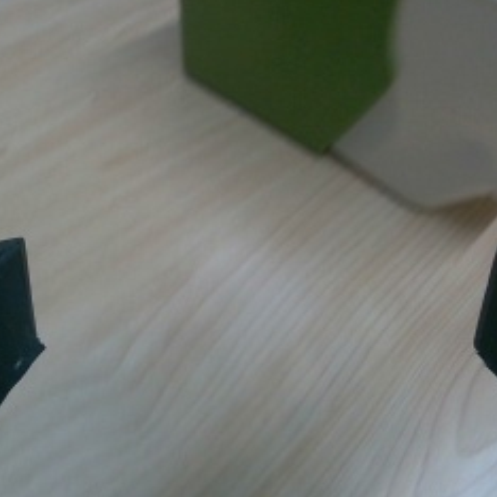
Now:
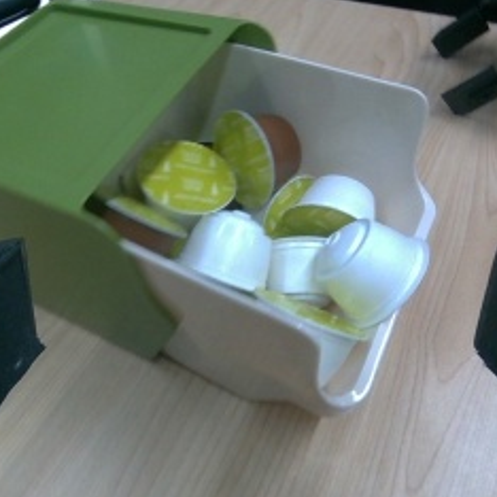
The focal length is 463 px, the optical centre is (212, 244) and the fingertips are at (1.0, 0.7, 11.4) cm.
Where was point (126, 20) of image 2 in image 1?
out of view
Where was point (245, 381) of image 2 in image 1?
[425, 173]
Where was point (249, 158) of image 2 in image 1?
out of view
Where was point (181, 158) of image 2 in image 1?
out of view
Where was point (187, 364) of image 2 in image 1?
[358, 160]
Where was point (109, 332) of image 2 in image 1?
[284, 120]
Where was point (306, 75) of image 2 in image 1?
out of view
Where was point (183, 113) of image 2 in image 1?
out of view
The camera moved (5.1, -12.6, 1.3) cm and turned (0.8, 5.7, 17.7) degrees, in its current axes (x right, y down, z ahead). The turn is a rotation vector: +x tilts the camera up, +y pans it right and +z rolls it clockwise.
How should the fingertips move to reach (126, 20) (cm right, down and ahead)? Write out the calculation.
In image 1: out of view, so can't triangulate
Estimated depth ≈ 24.9 cm
Right of the camera ≈ -4.7 cm
Down from the camera ≈ -12.2 cm
From the fingertips = (right, down, depth) − fingertips = (-4.7, -12.2, 24.9) − (1.0, 0.7, 11.4) = (-5.7, -12.9, 13.5) cm
Would the fingertips close on that exact spot? no
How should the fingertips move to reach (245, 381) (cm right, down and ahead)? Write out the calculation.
In image 1: (425, 173)
Lens distortion: small
Without the rotation = (425, 173) rotated by (-0.8, -5.7, -17.7) degrees = (343, 130)
Parallax in y = 130 − 381 = -251 px
Pixels from centre = 130 − 244 = -114 px
Depth = (focal length × move down − pixels from centre × move ahead) / parallax = (463 × (-12.6) − (-114) × 1.3) / (-251) = (-5833.8 − (-148.2)) / (-251) = -5685.6 / (-251) = 22.7 cm
Right of the camera = (x − centre x) × depth / focal length = (245 − 212) × 22.7 / 463 = 1.6 cm
Down from the camera = (y − centre y) × depth / focal length = (381 − 244) × 22.7 / 463 = 6.7 cm
From the fingertips = (right, down, depth) − fingertips = (1.6, 6.7, 22.7) − (1.0, 0.7, 11.4) = (0.6, 6.0, 11.3) cm
Would the fingertips close on that exact spot? no
